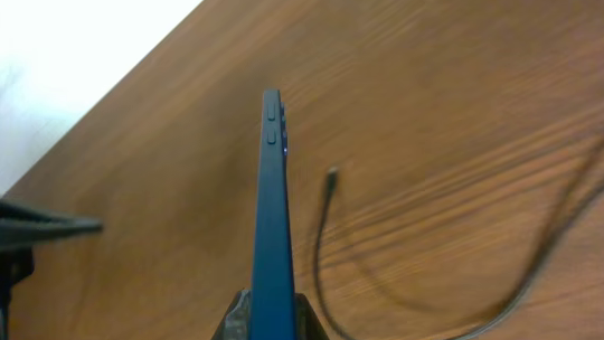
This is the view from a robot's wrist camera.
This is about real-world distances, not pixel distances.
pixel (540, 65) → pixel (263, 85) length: 0.262 m
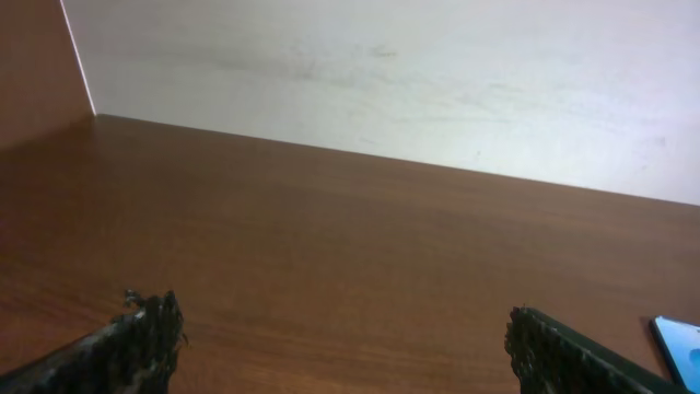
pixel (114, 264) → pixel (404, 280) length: 0.286 m
